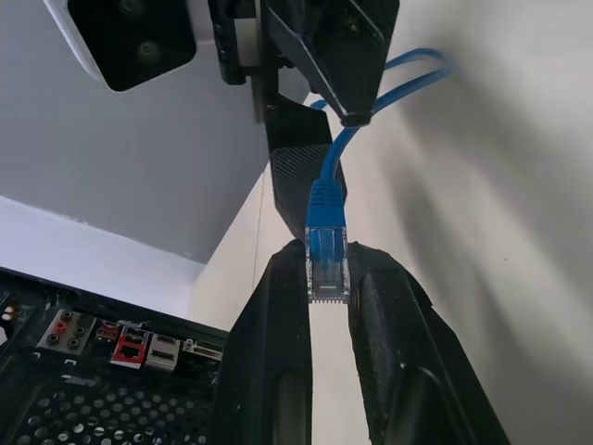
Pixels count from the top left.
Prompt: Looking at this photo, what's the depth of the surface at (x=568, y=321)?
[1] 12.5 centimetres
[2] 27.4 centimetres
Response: [1]

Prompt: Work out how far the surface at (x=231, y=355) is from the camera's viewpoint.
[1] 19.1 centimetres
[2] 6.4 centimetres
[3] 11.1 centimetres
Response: [2]

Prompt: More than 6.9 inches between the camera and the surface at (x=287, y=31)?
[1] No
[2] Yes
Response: [1]

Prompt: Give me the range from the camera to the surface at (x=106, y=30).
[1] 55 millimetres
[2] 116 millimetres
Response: [2]

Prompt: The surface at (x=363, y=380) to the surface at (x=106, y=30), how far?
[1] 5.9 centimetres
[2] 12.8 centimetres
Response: [2]

